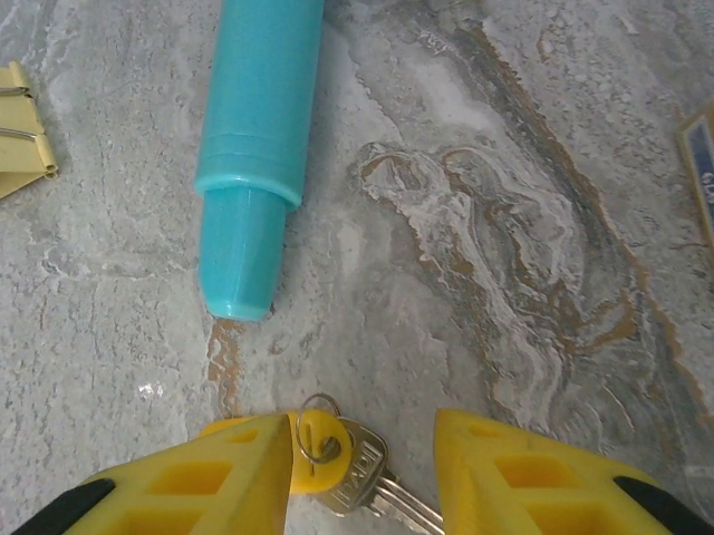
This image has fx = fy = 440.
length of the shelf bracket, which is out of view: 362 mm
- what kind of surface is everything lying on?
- it's a grey, stone-look surface with white and brown swirls.
- From the camera, how far is the keys seen at (357, 477)?
- 123 mm
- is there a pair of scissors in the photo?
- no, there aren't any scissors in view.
- I want to know how far the spot at (208, 106) is from the camera.
- 132 mm
- What's the depth to the spot at (311, 344)?
- 135 mm
- How far is the yellow binder clip seen at (22, 132) from me, looking through this camera?
- 158 mm
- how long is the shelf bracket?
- 362 mm
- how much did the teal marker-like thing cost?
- can't tell from the photo
